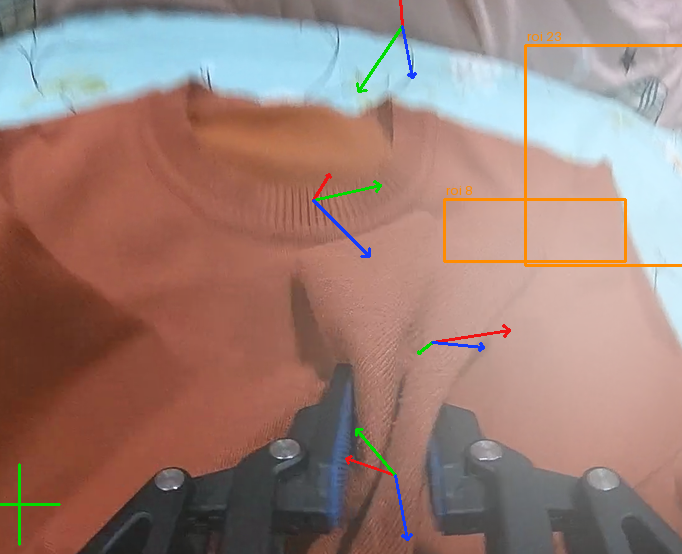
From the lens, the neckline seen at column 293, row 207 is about 18 centimeters away.
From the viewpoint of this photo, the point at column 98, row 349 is 12 centimeters away.
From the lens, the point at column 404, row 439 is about 9 centimeters away.
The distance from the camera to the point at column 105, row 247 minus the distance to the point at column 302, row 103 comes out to -7 centimeters.
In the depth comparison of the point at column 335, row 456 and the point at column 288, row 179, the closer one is the point at column 335, row 456.
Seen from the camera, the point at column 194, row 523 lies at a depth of 6 centimeters.
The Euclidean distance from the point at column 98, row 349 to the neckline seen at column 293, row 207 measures 11 centimeters.
